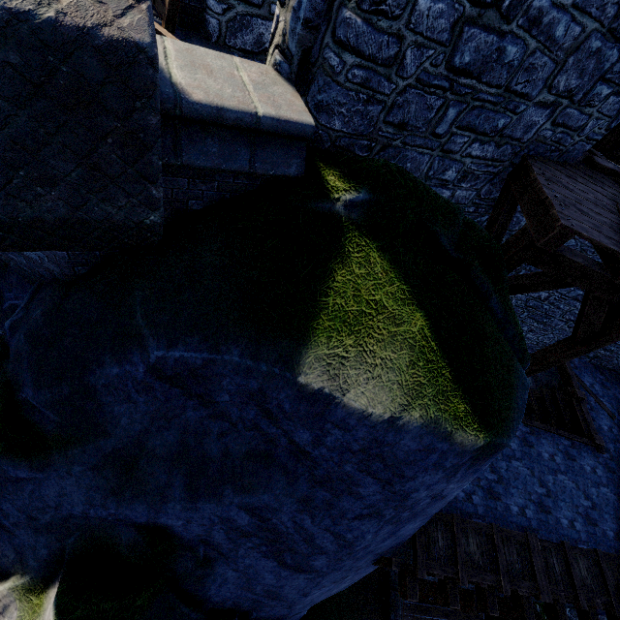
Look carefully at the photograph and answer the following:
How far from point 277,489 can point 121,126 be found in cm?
401

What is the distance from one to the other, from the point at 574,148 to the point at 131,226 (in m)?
6.31

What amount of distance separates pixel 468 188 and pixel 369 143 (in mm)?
2220

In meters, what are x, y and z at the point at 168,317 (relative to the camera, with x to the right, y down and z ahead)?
(-1.42, 0.07, 3.11)

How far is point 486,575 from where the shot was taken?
240 inches

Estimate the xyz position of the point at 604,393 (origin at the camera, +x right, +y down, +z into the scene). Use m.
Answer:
(10.20, 2.91, 10.76)

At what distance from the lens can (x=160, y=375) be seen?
332cm

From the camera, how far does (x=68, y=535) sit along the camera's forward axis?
4.27 metres

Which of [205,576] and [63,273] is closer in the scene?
[63,273]

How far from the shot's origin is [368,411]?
10.3ft

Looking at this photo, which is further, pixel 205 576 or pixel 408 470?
pixel 205 576

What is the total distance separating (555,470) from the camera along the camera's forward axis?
8.19 metres

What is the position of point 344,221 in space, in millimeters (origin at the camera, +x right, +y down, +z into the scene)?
(353, -910, 3182)

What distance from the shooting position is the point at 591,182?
5.02 m

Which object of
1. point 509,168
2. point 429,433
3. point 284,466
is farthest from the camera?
point 509,168

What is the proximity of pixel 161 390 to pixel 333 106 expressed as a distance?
346 cm

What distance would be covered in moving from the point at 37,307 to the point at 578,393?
1364cm

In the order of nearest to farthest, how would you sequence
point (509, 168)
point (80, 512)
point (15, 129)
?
point (15, 129) < point (80, 512) < point (509, 168)

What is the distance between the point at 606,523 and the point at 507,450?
3.04m

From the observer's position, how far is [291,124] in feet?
8.96

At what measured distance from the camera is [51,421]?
3660 millimetres

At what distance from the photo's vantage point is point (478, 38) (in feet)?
9.39

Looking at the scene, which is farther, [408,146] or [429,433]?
[408,146]
